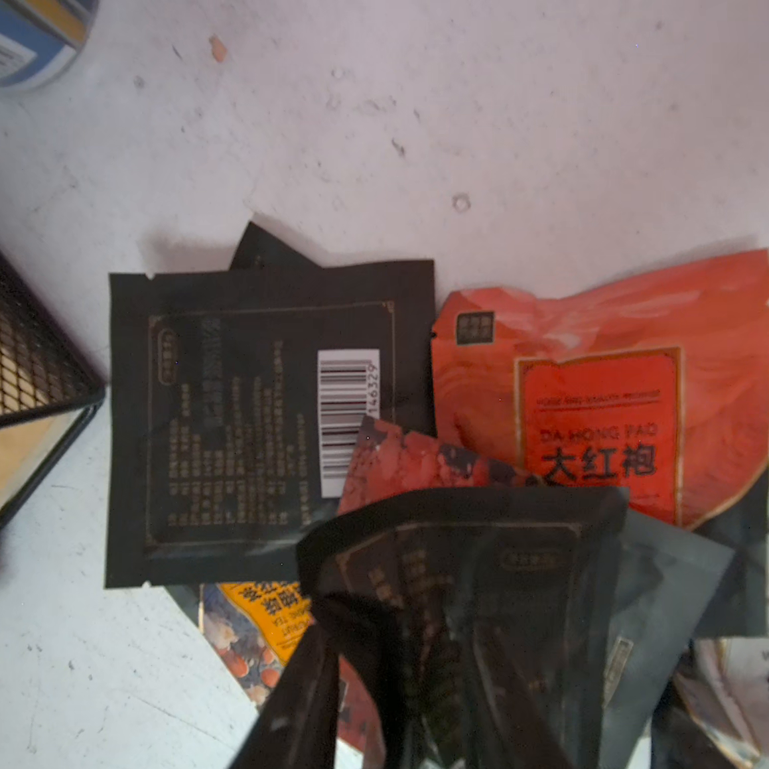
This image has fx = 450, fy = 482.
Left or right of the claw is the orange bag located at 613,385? I'm going with right.
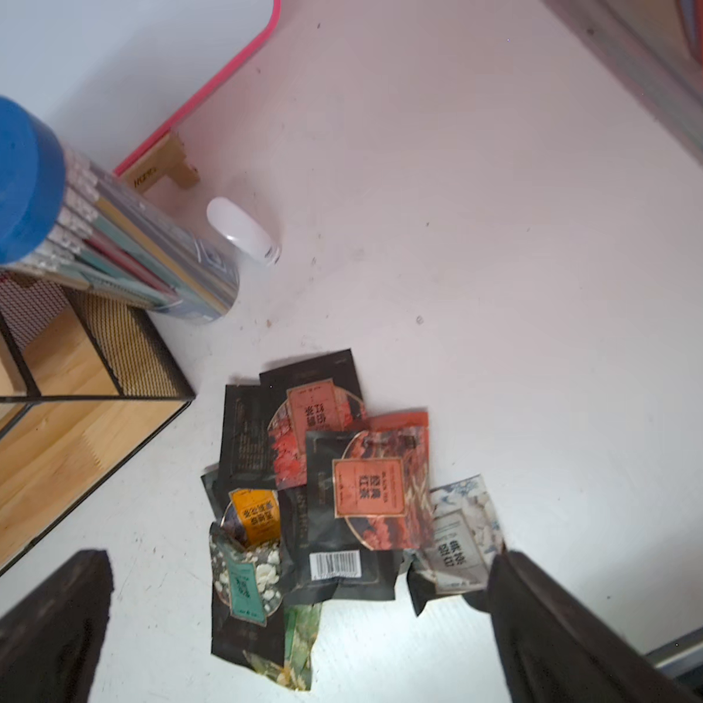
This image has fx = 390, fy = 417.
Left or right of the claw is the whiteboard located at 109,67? I'm going with left.
